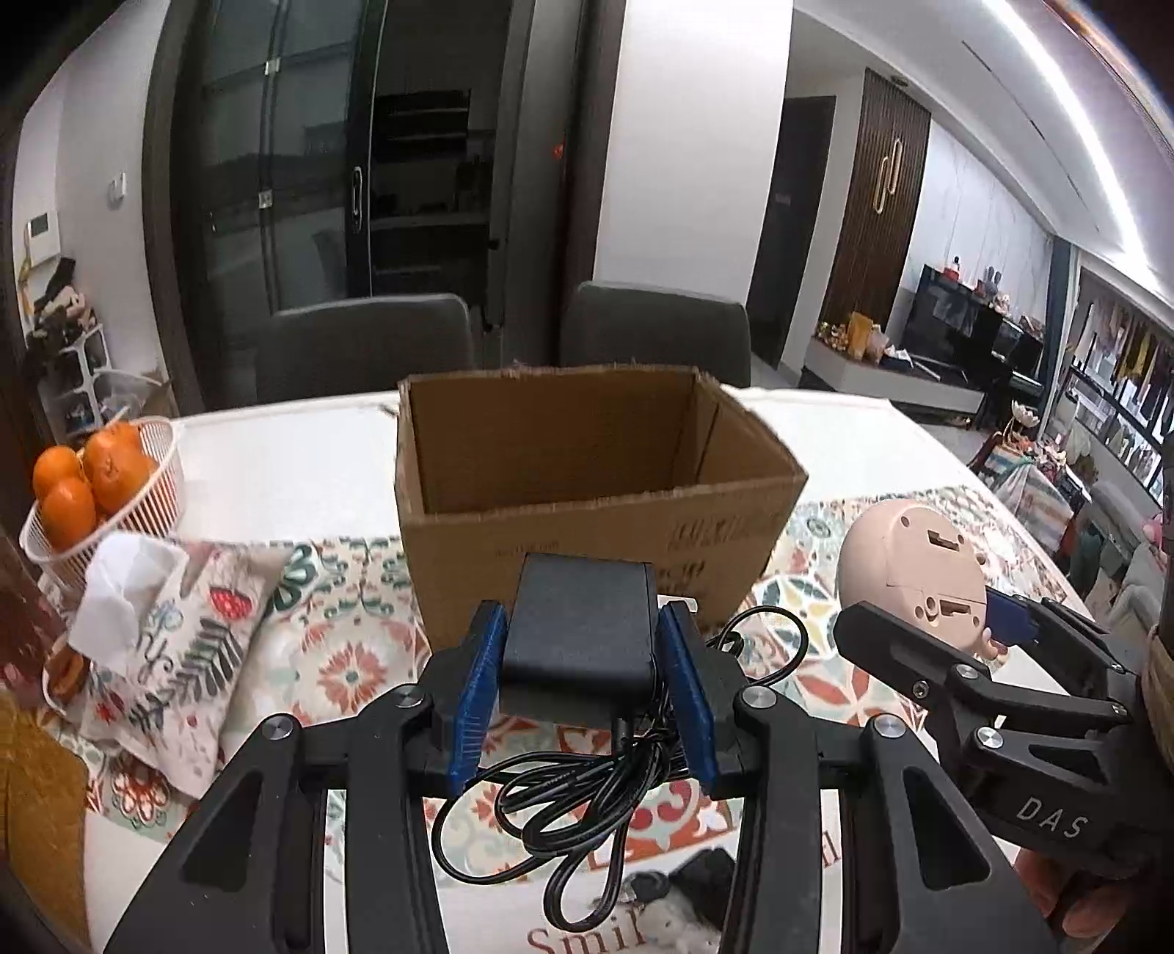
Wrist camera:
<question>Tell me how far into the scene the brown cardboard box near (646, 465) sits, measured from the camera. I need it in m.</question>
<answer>0.396</answer>
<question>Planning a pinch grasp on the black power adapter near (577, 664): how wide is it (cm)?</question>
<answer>3.7</answer>
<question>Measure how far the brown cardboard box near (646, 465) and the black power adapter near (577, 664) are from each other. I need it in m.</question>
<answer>0.304</answer>
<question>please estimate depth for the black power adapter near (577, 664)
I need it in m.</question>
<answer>0.105</answer>
